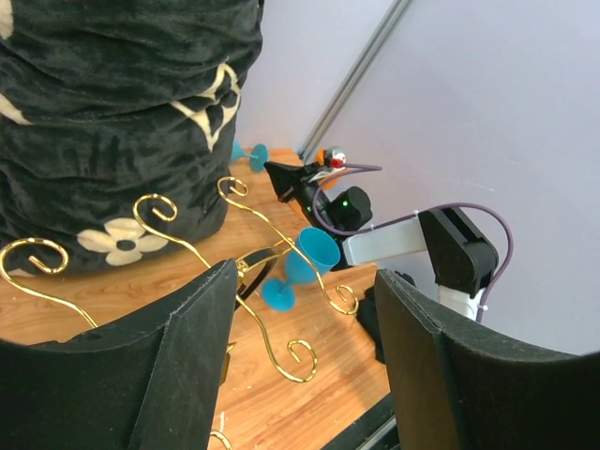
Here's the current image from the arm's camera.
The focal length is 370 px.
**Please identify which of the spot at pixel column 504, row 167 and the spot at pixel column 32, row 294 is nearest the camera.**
the spot at pixel column 32, row 294

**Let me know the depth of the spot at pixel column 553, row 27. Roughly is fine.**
671mm

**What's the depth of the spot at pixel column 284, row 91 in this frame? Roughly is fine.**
918mm

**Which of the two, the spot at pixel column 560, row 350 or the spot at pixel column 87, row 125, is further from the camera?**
the spot at pixel column 560, row 350

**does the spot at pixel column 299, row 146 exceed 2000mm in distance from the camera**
no

